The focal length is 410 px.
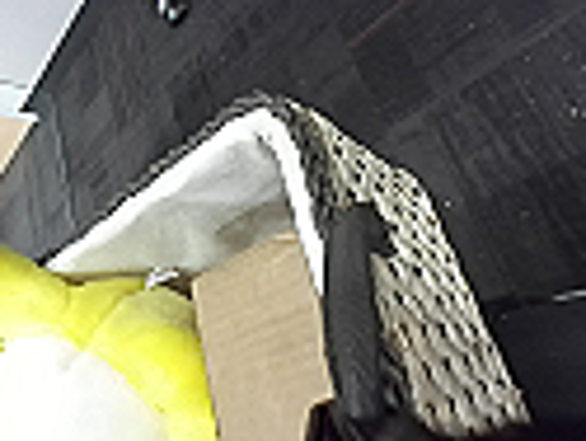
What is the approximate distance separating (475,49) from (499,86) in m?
0.091

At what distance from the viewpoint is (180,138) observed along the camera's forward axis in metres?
1.372

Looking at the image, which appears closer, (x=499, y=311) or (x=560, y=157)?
(x=499, y=311)

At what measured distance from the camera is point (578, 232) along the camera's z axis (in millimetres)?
677

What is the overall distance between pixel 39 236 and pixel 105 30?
44.21 inches

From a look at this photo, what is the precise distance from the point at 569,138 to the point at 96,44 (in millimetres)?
1850

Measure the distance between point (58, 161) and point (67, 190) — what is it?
0.188 metres

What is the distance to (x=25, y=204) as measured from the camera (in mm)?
2278

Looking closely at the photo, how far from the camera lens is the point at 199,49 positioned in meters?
1.328

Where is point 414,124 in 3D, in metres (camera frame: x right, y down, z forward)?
(0.253, -0.200, 0.860)

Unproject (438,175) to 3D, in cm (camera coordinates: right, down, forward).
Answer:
(28.9, -8.9, 82.6)

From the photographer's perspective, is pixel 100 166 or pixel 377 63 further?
pixel 100 166

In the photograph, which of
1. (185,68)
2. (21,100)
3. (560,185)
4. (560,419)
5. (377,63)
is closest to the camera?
(560,419)

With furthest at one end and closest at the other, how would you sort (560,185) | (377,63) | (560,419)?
(377,63), (560,185), (560,419)

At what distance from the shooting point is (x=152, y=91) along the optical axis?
1493mm

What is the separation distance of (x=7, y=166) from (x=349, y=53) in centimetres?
247.8

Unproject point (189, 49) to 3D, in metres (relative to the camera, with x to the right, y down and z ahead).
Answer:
(-0.345, -0.571, 1.358)

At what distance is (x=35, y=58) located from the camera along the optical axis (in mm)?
1851

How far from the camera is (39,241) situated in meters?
2.121

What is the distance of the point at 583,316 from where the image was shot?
17.63 inches

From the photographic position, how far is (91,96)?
70.99 inches

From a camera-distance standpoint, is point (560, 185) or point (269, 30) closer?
point (560, 185)

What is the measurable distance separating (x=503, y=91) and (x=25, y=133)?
8.234 feet
